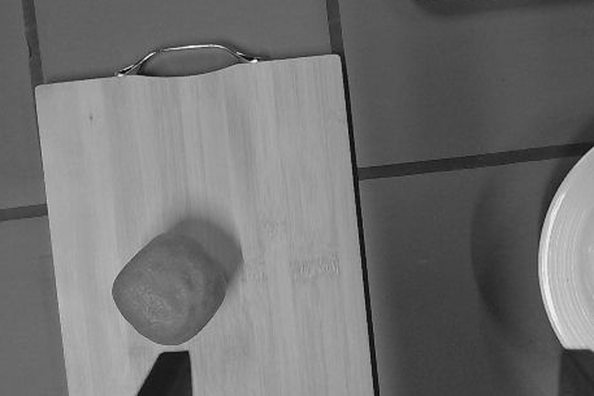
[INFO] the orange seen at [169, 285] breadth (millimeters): 71
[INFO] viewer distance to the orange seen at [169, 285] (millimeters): 411
